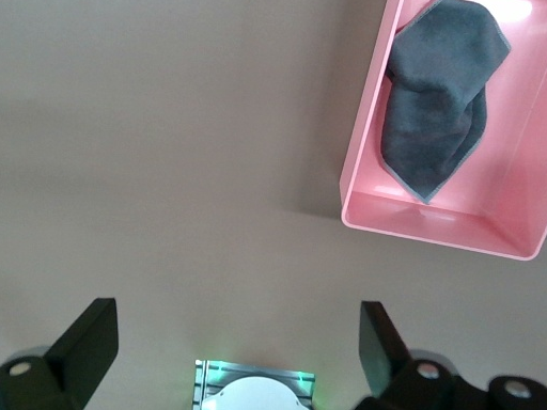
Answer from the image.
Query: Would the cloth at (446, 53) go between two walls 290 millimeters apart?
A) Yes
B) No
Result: A
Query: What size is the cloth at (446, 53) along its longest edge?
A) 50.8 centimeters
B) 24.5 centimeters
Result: B
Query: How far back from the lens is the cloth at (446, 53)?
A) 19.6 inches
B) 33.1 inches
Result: A
